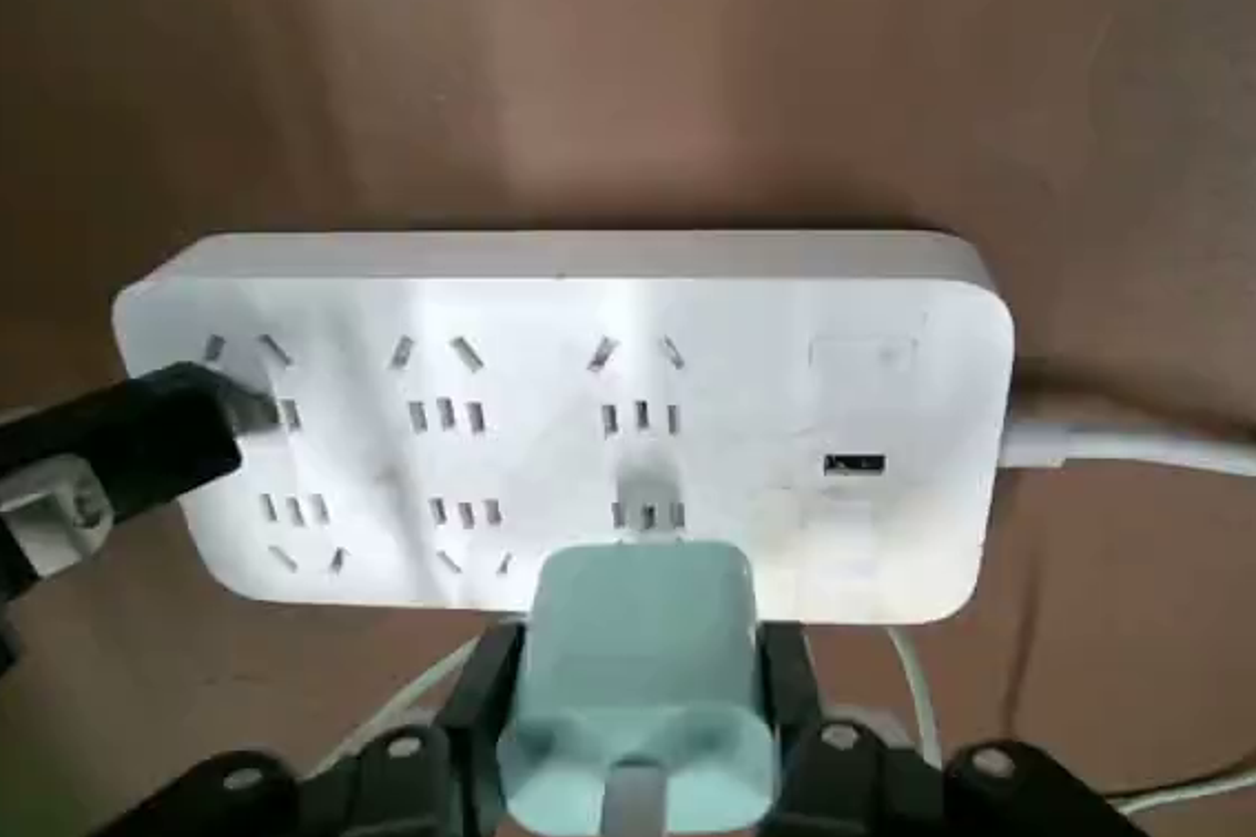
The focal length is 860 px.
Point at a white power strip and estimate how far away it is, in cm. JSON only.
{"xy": [499, 401], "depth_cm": 17.6}
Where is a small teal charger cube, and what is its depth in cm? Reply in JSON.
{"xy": [641, 672], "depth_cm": 13.2}
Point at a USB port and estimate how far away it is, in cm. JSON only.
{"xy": [838, 463], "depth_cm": 17.8}
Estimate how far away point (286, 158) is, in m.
0.184
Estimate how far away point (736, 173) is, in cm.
18.0
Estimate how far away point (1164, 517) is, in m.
0.215
